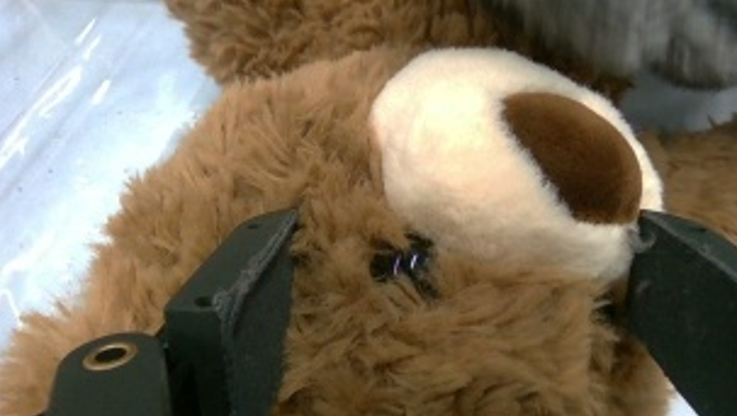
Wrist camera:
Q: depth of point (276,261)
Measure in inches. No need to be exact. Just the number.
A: 3
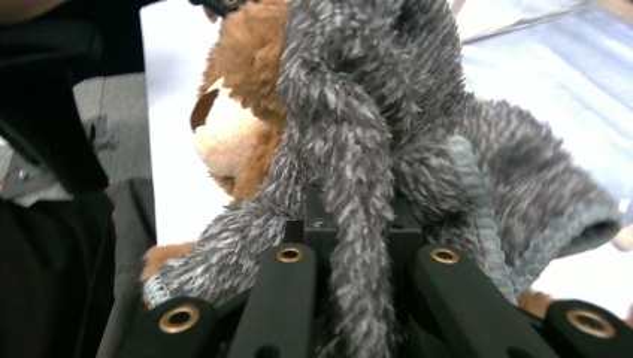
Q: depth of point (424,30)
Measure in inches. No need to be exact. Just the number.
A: 4
